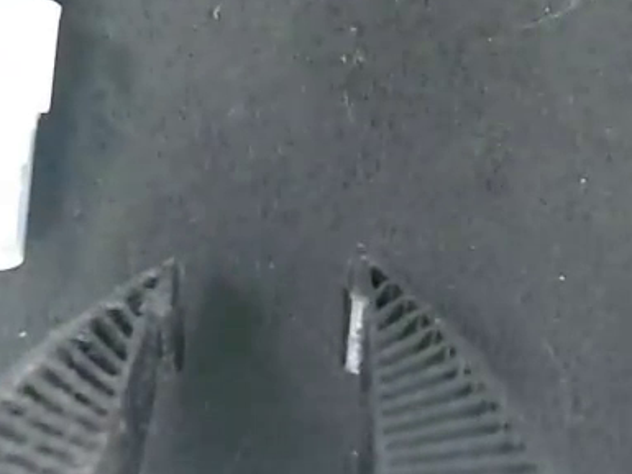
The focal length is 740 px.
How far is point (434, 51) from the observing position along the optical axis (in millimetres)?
139

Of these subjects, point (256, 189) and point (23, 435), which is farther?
point (256, 189)

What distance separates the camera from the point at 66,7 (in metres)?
0.120

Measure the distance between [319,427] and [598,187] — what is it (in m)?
0.071

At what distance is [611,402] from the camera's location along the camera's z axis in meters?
0.156

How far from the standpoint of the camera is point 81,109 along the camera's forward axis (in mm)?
123

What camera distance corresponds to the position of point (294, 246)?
135 mm

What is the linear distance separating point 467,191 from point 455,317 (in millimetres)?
24

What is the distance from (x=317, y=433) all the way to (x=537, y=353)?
0.046 metres

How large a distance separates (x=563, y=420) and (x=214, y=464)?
0.069m

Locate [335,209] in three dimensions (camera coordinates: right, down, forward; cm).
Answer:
(0.4, -0.5, 13.7)

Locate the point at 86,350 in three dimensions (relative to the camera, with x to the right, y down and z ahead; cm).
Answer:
(-3.2, 1.6, 10.4)

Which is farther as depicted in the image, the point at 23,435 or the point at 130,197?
the point at 130,197

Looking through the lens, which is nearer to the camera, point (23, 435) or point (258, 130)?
point (23, 435)

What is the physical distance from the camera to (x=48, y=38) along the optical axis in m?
0.109

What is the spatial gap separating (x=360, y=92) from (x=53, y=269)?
2.48 inches

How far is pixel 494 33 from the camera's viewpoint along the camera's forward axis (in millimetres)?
142

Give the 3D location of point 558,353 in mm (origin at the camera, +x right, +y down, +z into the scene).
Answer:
(47, 22, 152)

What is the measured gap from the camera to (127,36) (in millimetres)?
124

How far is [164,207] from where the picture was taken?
0.421 feet
